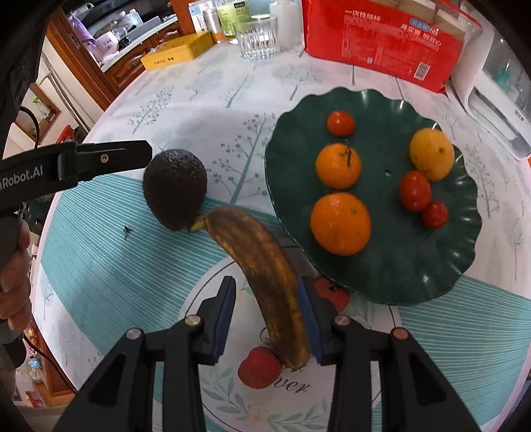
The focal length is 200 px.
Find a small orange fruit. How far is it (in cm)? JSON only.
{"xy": [340, 221], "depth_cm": 13.0}
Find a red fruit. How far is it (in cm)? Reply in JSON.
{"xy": [259, 371], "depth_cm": 11.5}
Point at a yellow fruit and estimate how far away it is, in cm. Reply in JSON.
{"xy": [432, 156], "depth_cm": 13.7}
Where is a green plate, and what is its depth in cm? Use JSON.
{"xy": [408, 263], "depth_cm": 14.4}
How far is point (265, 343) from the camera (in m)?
0.148
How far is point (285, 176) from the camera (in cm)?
16.9
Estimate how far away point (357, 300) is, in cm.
15.0
